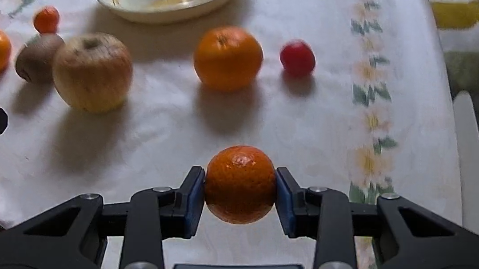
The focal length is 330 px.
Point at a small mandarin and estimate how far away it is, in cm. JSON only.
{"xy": [241, 183], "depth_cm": 12.3}
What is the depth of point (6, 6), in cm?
42.2
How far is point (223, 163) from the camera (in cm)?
13.0
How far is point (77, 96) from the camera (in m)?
0.244
